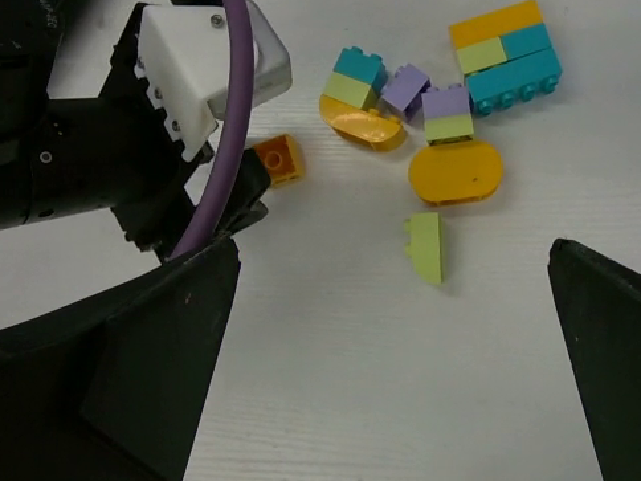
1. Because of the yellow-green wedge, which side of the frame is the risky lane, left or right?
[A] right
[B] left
[A] right
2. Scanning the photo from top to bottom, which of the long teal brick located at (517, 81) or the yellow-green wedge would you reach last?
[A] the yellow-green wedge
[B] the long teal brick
[A] the yellow-green wedge
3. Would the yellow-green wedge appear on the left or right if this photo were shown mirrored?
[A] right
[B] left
[B] left
